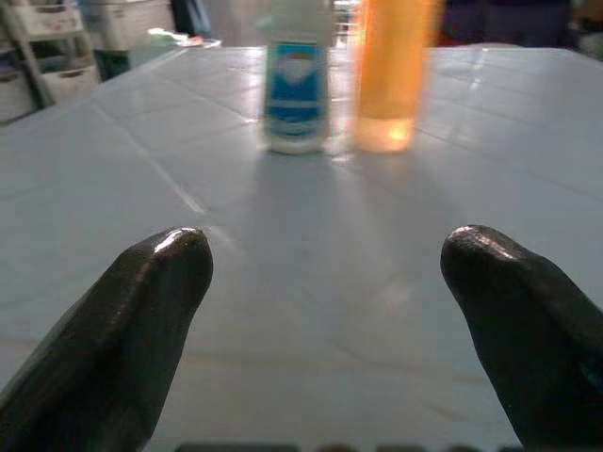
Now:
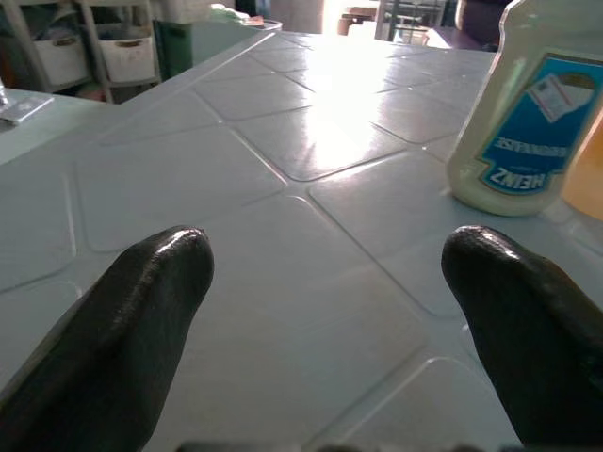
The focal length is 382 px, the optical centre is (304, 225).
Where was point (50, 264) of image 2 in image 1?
out of view
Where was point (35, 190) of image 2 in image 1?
out of view
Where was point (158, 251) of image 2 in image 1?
on the gripper
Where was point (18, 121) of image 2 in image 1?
out of view
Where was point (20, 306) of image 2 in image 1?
out of view
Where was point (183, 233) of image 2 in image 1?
on the gripper
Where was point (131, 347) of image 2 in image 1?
on the gripper
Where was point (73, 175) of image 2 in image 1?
out of view
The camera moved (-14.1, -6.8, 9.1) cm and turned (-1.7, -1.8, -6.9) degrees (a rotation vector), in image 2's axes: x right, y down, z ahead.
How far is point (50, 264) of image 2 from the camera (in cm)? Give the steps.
Same point in image 1: out of view, so can't triangulate
Depth: about 15.1 cm
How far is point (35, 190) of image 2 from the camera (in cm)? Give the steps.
Same point in image 1: out of view, so can't triangulate
Depth: about 19.4 cm
